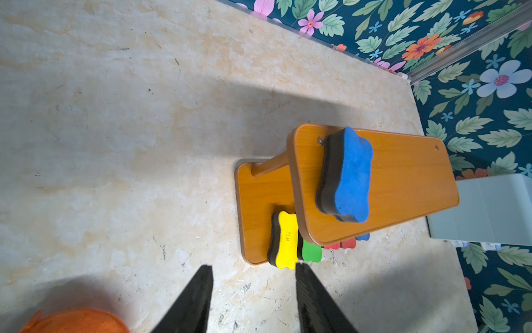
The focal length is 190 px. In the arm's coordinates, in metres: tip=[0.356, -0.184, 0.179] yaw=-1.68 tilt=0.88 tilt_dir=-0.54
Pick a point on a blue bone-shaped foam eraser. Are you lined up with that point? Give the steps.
Blue bone-shaped foam eraser: pixel (342, 194)
Where the gripper would land, going straight down: (198, 248)
Error right in the image ≈ 0.071 m
Error up in the image ≈ 0.043 m
Image right, in the arm's axes = (cos(yaw), sin(yaw)) = (cos(-1.68), sin(-1.68)) = (-0.109, -0.994)
Image up, in the arm's axes = (-sin(yaw), cos(yaw)) = (0.994, -0.109)
Move = error right × image right + error up × image up = 0.071 × (-0.109, -0.994) + 0.043 × (0.994, -0.109) = (0.035, -0.075) m
New position = tip + move = (0.356, -0.184) + (0.035, -0.075) = (0.391, -0.259) m
Distance to move = √(0.035² + (-0.075)²) = 0.083 m
Lined up (within 0.02 m)? 0.083 ≥ 0.02, so no
